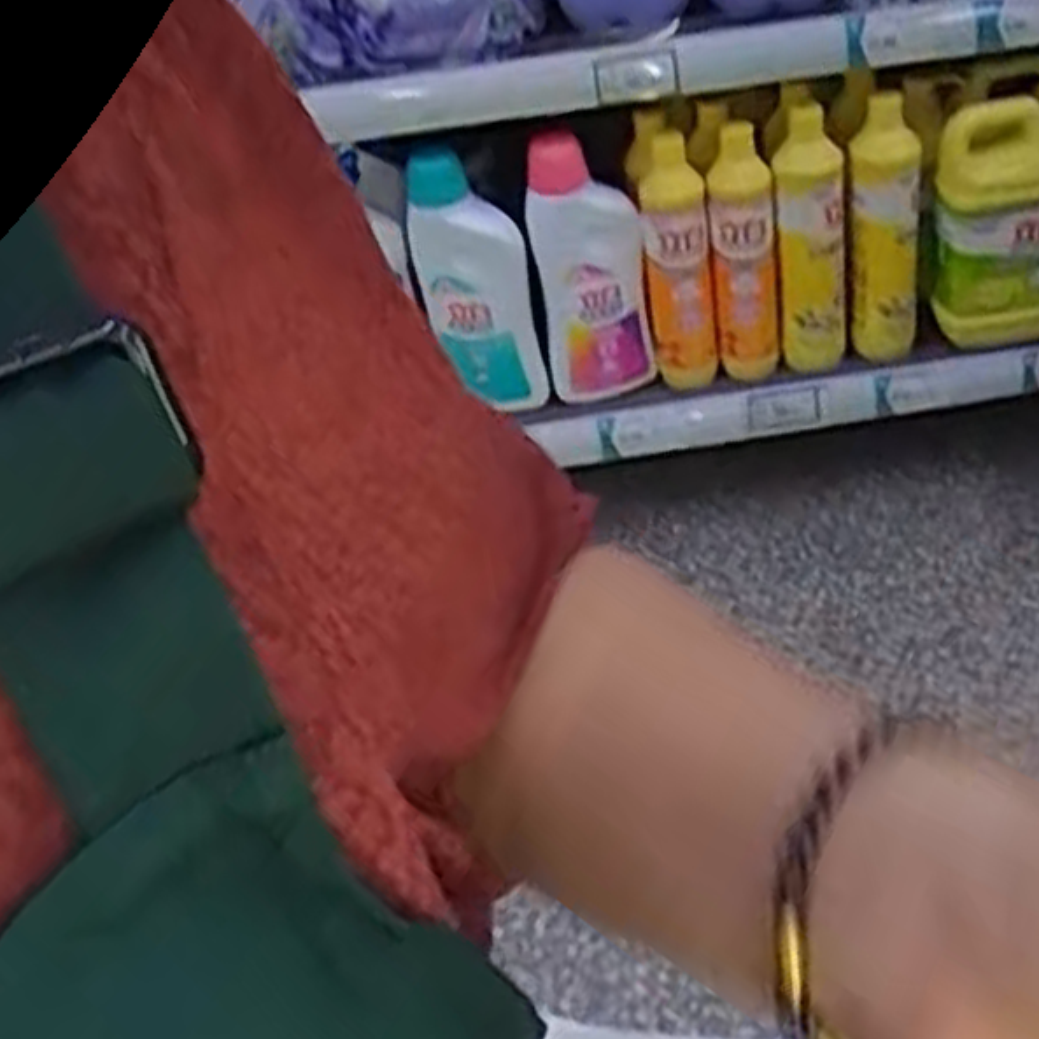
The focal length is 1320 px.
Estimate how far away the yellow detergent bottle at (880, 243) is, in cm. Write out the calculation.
Opposite edges: (885, 92), (884, 364)
True size ≈ 23.3 cm
Apparent size = √((885 − 884)² + (364 − 92)²) = 272 px
Depth = focal length × true size ÷ apparent size = 1320 × 23.3 ÷ 272 = 113.1 cm
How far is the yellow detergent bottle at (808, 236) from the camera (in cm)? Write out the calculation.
Opposite edges: (806, 100), (812, 374)
True size ≈ 23.5 cm
Apparent size = √((812 − 806)² + (374 − 100)²) = 274 px
Depth = focal length × true size ÷ apparent size = 1320 × 23.5 ÷ 274 = 113.2 cm
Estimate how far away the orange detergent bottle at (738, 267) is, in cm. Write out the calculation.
Opposite edges: (735, 120), (752, 383)
True size ≈ 22.8 cm
Apparent size = √((752 − 735)² + (383 − 120)²) = 264 px
Depth = focal length × true size ÷ apparent size = 1320 × 22.8 ÷ 264 = 114.0 cm
